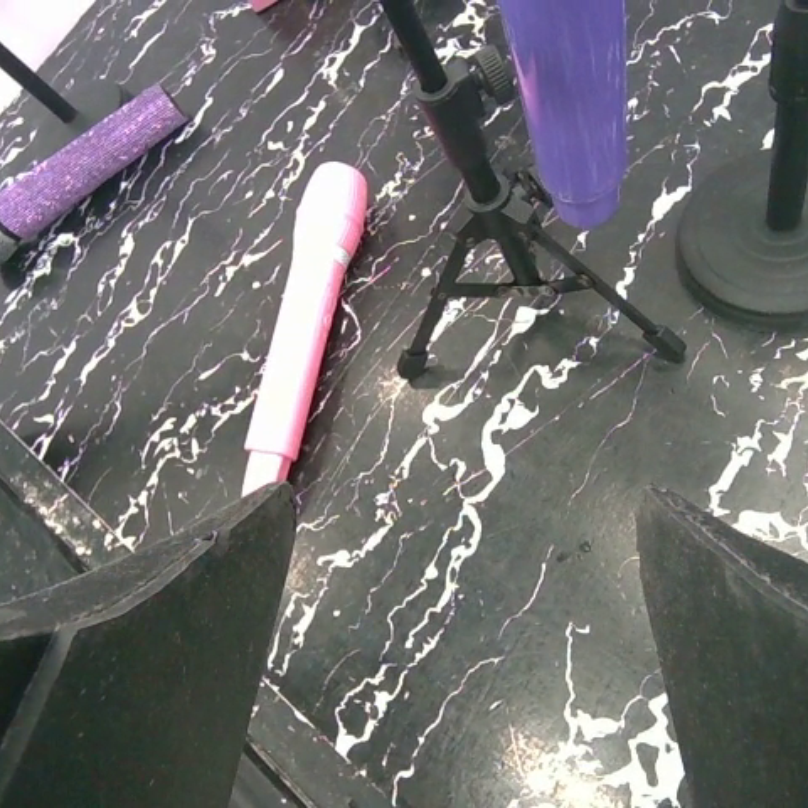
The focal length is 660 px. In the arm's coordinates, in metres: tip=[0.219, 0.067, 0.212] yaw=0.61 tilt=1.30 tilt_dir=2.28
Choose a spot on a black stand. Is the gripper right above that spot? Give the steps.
Black stand: at (504, 206)
Going straight down, the gripper lands at: (599, 609)
Gap right in the picture ≈ -0.016 m
Gap up in the picture ≈ 0.170 m
Picture right, in the arm's axes = (cos(yaw), sin(yaw)) = (cos(0.61), sin(0.61)) = (0.820, 0.573)
Picture up, in the arm's axes = (-sin(yaw), cos(yaw)) = (-0.573, 0.820)
Move = gap right × picture right + gap up × picture up = -0.016 × (0.820, 0.573) + 0.170 × (-0.573, 0.820) = (-0.111, 0.130) m
Target = tip + move = (0.219, 0.067) + (-0.111, 0.130) = (0.108, 0.197) m
Distance to move = √((-0.111)² + 0.130²) = 0.171 m
Lined up (within 0.02 m)? 0.171 ≥ 0.02, so no
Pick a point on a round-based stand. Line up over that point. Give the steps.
Round-based stand: at (807, 276)
Going straight down, the gripper lands at: (599, 609)
Gap right in the picture ≈ 0.120 m
Gap up in the picture ≈ 0.154 m
Picture right, in the arm's axes = (cos(yaw), sin(yaw)) = (cos(0.61), sin(0.61)) = (0.820, 0.573)
Picture up, in the arm's axes = (-sin(yaw), cos(yaw)) = (-0.573, 0.820)
Move = gap right × picture right + gap up × picture up = 0.120 × (0.820, 0.573) + 0.154 × (-0.573, 0.820) = (0.010, 0.195) m
Target = tip + move = (0.219, 0.067) + (0.010, 0.195) = (0.229, 0.262) m
Distance to move = √(0.010² + 0.195²) = 0.195 m
Lined up to begin with (within 0.02 m)? 0.195 ≥ 0.02, so no
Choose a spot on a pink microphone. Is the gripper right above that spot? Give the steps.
Pink microphone: at (330, 214)
Going straight down, the gripper lands at: (599, 609)
Gap right in the picture ≈ -0.148 m
Gap up in the picture ≈ 0.247 m
Picture right, in the arm's axes = (cos(yaw), sin(yaw)) = (cos(0.61), sin(0.61)) = (0.820, 0.573)
Picture up, in the arm's axes = (-sin(yaw), cos(yaw)) = (-0.573, 0.820)
Move = gap right × picture right + gap up × picture up = -0.148 × (0.820, 0.573) + 0.247 × (-0.573, 0.820) = (-0.263, 0.118) m
Target = tip + move = (0.219, 0.067) + (-0.263, 0.118) = (-0.044, 0.185) m
Distance to move = √((-0.263)² + 0.118²) = 0.288 m
Lined up (within 0.02 m)? 0.288 ≥ 0.02, so no
